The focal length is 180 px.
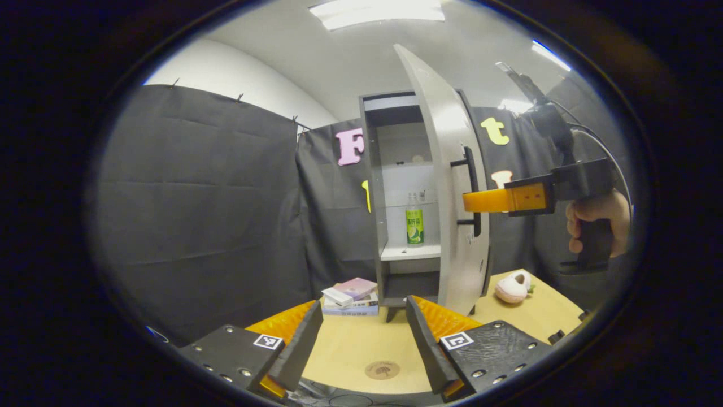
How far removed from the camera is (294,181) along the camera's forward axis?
1.31m

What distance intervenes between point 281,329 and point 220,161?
3.593 feet

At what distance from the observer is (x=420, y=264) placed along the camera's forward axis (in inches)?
32.20

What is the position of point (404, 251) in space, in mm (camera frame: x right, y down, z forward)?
(158, 187, 632)

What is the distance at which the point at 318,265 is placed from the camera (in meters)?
1.26

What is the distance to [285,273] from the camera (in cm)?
107.2

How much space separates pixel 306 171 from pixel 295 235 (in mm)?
561

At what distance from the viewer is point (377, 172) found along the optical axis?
71.3cm

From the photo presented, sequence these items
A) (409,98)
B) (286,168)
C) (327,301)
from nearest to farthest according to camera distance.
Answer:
(409,98) → (327,301) → (286,168)

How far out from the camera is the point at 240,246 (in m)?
0.85

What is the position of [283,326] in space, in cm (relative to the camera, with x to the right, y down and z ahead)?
(-5.5, 9.7, 9.2)

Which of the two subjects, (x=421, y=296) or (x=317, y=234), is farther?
(x=317, y=234)

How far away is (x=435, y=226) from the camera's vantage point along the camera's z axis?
0.80m

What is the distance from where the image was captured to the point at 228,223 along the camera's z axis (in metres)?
0.81

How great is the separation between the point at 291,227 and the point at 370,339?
96.5 centimetres

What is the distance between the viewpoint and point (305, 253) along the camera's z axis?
1282 millimetres

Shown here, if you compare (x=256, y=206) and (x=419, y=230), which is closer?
(x=419, y=230)

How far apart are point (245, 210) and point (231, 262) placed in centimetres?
36.0

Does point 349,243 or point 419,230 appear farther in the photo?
point 349,243

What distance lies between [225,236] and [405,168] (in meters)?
1.04

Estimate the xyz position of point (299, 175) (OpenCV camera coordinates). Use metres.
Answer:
(-0.496, -0.280, 1.366)

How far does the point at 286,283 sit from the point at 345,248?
0.51m

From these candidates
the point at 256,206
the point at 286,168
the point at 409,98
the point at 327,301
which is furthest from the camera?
the point at 286,168
